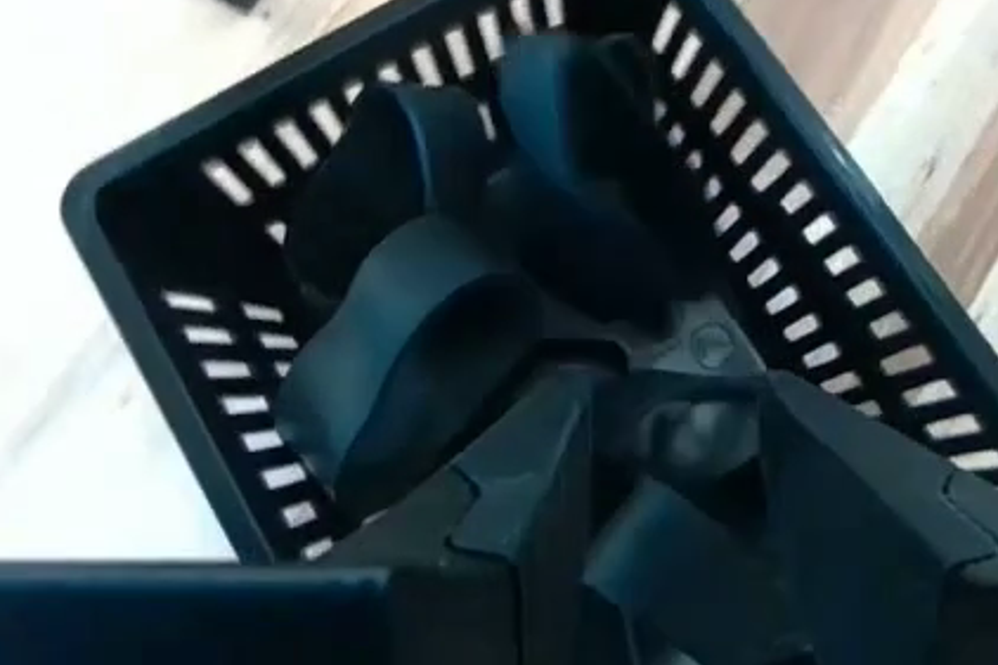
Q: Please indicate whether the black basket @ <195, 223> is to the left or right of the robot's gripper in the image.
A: left
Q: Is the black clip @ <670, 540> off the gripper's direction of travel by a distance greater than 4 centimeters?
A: nope
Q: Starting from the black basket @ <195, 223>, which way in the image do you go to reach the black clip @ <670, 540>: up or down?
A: down
